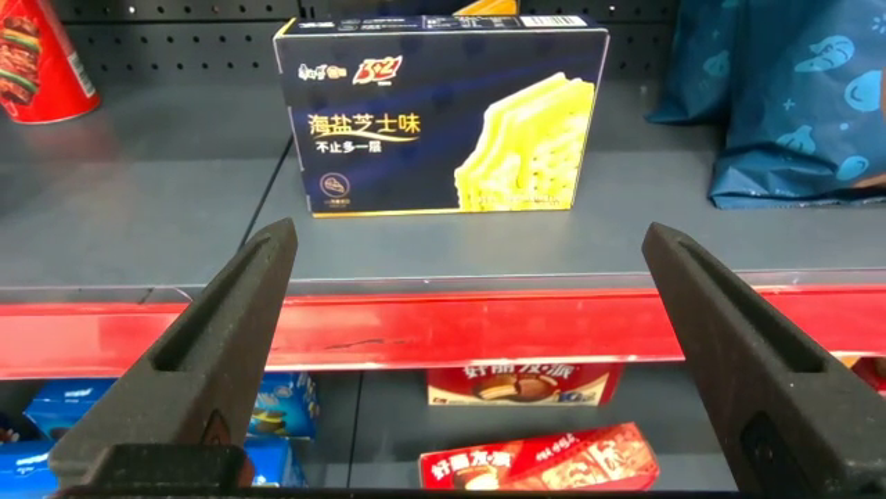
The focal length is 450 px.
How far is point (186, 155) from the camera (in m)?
0.400
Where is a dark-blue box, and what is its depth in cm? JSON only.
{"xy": [443, 118], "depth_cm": 30.9}
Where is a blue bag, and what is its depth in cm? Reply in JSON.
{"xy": [789, 96], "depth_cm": 33.0}
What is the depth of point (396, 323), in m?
0.294
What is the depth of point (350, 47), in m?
0.277
